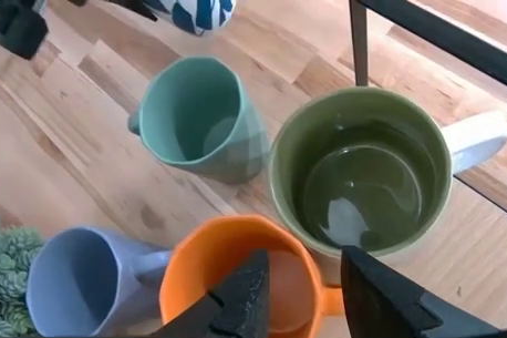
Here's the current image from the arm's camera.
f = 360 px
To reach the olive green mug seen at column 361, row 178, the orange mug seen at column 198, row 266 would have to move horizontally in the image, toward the right.
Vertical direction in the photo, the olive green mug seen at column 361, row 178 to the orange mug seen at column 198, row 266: down.
